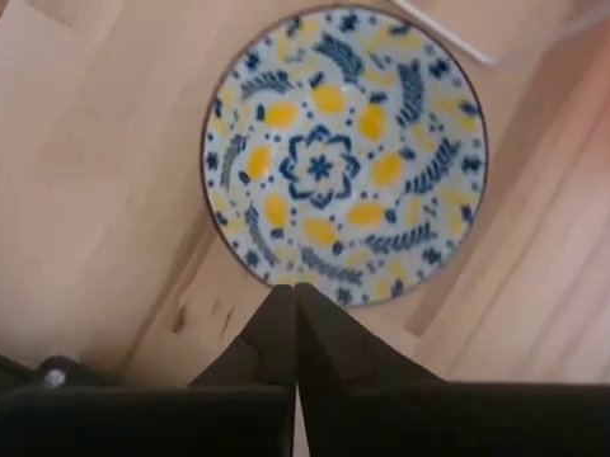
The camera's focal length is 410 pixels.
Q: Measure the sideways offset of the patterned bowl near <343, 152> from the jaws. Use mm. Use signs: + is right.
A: +35
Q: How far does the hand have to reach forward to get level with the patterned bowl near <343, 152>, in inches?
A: 4.6
